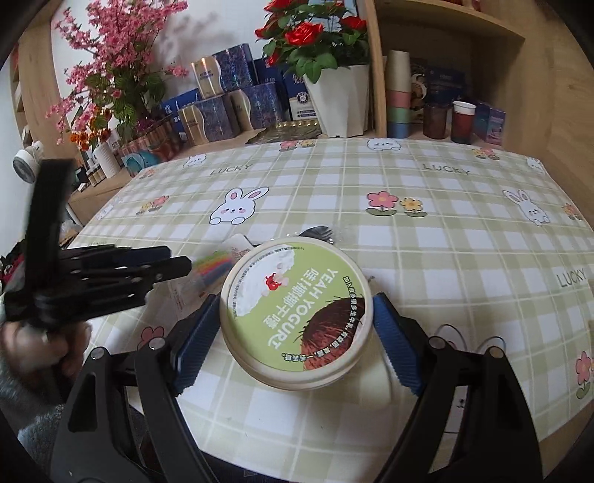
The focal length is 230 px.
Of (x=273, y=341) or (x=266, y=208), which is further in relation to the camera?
(x=266, y=208)

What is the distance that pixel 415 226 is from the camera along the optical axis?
235 millimetres

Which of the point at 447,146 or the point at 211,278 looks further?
the point at 447,146

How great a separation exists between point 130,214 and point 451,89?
0.984m

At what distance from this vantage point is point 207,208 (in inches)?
13.22

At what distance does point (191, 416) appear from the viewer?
124mm

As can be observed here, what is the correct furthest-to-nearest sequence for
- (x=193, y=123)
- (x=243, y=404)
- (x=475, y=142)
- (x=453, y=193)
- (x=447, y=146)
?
(x=193, y=123)
(x=475, y=142)
(x=447, y=146)
(x=453, y=193)
(x=243, y=404)

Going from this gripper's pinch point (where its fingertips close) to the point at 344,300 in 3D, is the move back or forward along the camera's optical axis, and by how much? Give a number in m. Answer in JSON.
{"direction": "back", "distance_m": 0.018}

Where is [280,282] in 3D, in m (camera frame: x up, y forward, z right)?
(-0.024, 0.120, -0.009)

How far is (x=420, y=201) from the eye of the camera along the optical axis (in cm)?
26.5

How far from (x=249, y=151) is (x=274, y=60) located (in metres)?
0.278

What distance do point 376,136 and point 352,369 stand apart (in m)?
0.529

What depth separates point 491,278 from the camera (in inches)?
6.47

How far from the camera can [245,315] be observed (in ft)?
0.357

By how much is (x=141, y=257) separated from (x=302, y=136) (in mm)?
521

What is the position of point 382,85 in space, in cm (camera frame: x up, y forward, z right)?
(32.8, 38.7, 18.2)

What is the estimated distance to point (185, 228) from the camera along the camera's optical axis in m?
0.308

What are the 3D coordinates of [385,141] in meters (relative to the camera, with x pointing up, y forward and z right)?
(0.202, 0.423, 0.184)

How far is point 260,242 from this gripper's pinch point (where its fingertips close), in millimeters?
139

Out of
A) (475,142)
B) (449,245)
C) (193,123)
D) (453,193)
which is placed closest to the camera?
(449,245)

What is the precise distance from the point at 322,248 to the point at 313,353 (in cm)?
5.9

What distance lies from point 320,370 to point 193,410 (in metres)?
0.124

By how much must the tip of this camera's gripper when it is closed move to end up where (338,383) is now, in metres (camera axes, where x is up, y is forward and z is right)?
(-0.066, 0.007, 0.028)

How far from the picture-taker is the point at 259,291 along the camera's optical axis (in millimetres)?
117

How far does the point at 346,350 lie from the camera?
0.315 ft

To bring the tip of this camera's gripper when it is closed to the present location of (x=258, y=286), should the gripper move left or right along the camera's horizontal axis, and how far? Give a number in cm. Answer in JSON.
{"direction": "left", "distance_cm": 2.2}
